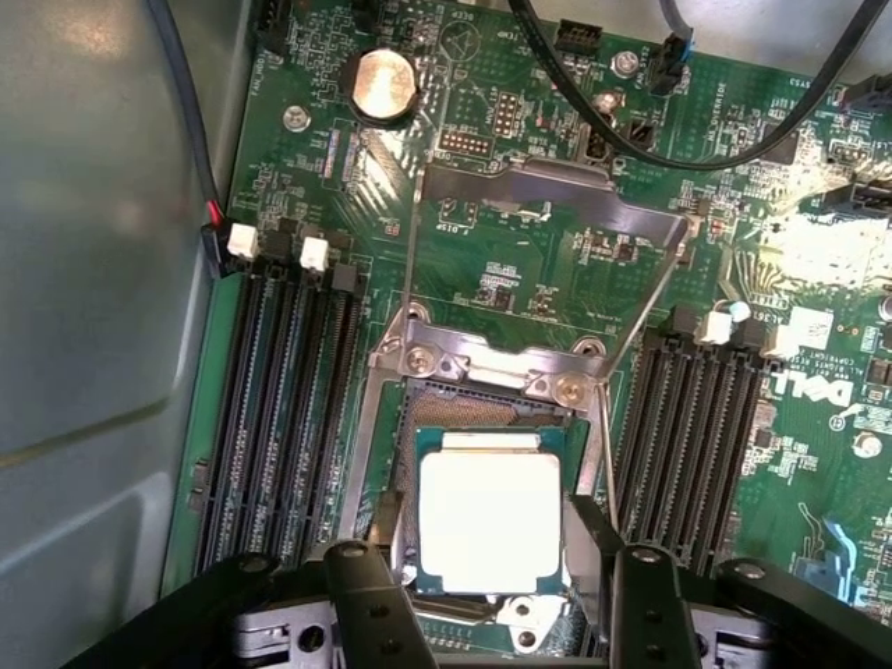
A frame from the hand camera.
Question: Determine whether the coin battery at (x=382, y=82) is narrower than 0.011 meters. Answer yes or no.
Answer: no

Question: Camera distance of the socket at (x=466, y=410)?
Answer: 0.166 meters

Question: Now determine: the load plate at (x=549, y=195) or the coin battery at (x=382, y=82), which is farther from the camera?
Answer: the coin battery

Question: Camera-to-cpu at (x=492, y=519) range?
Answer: 0.156 meters

